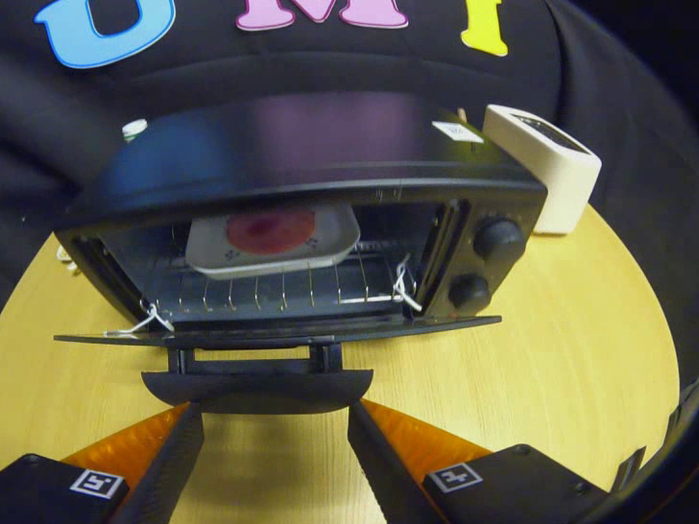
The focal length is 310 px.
**Question:** Is the point at 305,502 or the point at 286,80 the nearer one?
**Answer:** the point at 305,502

**Question:** Is the point at 500,298 or the point at 253,455 the nearer one?
**Answer:** the point at 253,455

**Question:** Is the point at 540,329 or the point at 401,300 the nearer one?
**Answer:** the point at 401,300

**Question:** Is the toaster oven at pixel 308,239 or the point at 267,504 the nearer one?
**Answer:** the point at 267,504

**Question:** Straight-line distance, the toaster oven at pixel 308,239 to the point at 540,329? Answer in cm.
**Answer:** 27.3 cm

**Question:** Calculate the distance from the point at 267,504 to the point at 286,80. Answer in cm.
**Answer:** 78.3 cm

**Question:** How far do you reckon the point at 401,300 is from the point at 305,502? Answer in cm.
**Answer:** 20.0 cm

